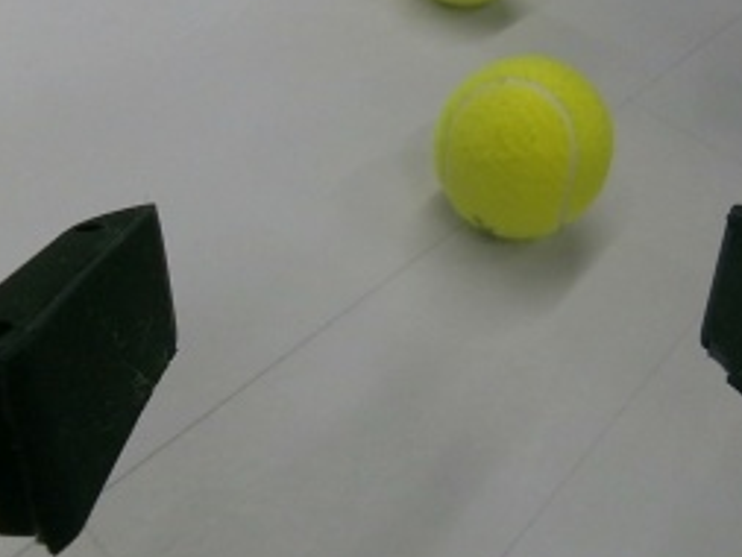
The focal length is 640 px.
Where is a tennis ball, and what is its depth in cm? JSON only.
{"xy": [526, 130], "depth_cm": 21.1}
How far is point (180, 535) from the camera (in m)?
0.17
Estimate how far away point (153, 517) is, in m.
0.18
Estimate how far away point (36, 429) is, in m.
0.07
